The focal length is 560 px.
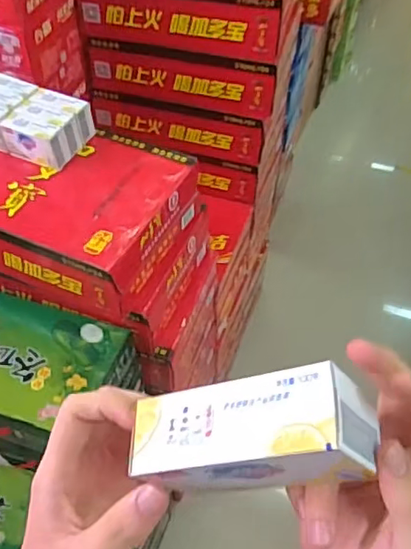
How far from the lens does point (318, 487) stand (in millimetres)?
256

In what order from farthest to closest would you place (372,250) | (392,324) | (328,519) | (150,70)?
(372,250) → (392,324) → (150,70) → (328,519)

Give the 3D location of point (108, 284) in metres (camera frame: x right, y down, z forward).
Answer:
(-0.137, 0.014, 0.794)

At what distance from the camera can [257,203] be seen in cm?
141.1

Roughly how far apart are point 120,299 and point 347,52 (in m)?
2.31

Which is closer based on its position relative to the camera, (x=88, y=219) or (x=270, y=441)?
(x=270, y=441)

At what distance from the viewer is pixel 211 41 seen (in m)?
1.13

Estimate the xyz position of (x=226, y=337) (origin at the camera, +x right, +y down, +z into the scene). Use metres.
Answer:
(0.054, 0.167, 1.471)

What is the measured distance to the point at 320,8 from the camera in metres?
1.54

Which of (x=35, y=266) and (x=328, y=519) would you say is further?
(x=35, y=266)

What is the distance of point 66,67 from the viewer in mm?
1190

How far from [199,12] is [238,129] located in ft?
0.80

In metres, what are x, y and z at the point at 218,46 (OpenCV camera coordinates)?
(0.023, -0.437, 1.135)

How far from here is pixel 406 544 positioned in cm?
23.5

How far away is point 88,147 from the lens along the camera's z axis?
3.078 feet

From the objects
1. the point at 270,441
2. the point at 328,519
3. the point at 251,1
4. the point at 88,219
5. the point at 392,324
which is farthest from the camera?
the point at 392,324

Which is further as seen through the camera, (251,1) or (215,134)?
(215,134)

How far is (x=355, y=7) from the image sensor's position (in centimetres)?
257.0

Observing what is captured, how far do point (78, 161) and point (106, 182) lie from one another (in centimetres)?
7.0

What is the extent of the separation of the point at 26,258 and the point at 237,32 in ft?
1.95

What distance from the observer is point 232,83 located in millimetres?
1181

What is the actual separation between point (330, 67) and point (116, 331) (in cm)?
210.6
